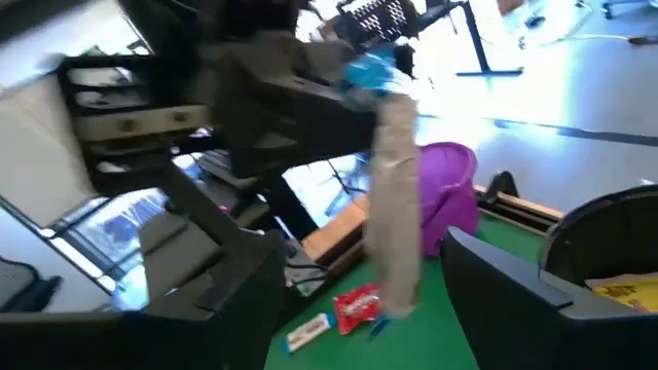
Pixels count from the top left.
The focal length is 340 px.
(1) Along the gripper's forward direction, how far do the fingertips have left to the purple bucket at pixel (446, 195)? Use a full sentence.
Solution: The forward offset of the purple bucket at pixel (446, 195) from the gripper's fingertips along the tool axis is 11.8 in.
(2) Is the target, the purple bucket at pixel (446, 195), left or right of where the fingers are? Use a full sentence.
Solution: To grasp the purple bucket at pixel (446, 195), the jaws have to slide right.
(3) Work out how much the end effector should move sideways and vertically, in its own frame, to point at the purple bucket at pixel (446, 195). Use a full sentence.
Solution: The in-plane displacement from the gripper axis to the purple bucket at pixel (446, 195) amounts to 5.2 in right and 4.2 in down.
